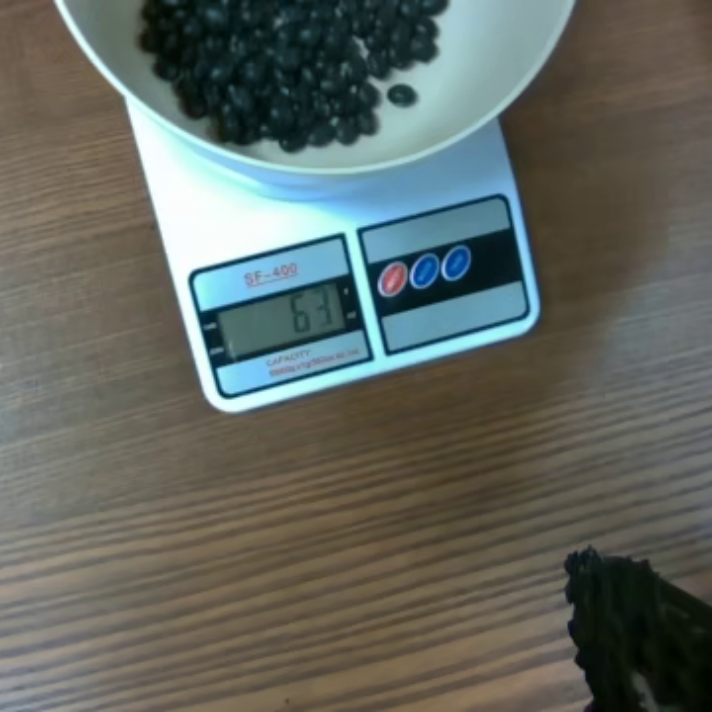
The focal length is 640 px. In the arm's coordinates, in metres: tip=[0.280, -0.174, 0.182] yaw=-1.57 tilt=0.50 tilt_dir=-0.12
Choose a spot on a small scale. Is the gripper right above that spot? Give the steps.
Small scale: at (339, 287)
Where the gripper would land: (259, 449)
Error right in the image ≈ 0.032 m
Error up in the image ≈ 0.070 m
Image right, in the arm's axes = (cos(yaw), sin(yaw)) = (cos(-1.57), sin(-1.57)) = (0.001, -1.000)
Image up, in the arm's axes = (-sin(yaw), cos(yaw)) = (1.000, 0.001)
Move = error right × image right + error up × image up = 0.032 × (0.001, -1.000) + 0.070 × (1.000, 0.001) = (0.070, -0.032) m
Goal = tip + move = (0.280, -0.174) + (0.070, -0.032) = (0.350, -0.206) m
Length of the move = √(0.070² + (-0.032)²) = 0.077 m
Lined up (within 0.02 m)? 0.077 ≥ 0.02, so no
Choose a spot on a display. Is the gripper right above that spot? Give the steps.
Display: at (295, 317)
Where the gripper would land: (259, 449)
Error right in the image ≈ 0.014 m
Error up in the image ≈ 0.057 m
Image right, in the arm's axes = (cos(yaw), sin(yaw)) = (cos(-1.57), sin(-1.57)) = (0.001, -1.000)
Image up, in the arm's axes = (-sin(yaw), cos(yaw)) = (1.000, 0.001)
Move = error right × image right + error up × image up = 0.014 × (0.001, -1.000) + 0.057 × (1.000, 0.001) = (0.057, -0.014) m
Goal = tip + move = (0.280, -0.174) + (0.057, -0.014) = (0.337, -0.188) m
Length of the move = √(0.057² + (-0.014)²) = 0.059 m
Lined up (within 0.02 m)? 0.059 ≥ 0.02, so no
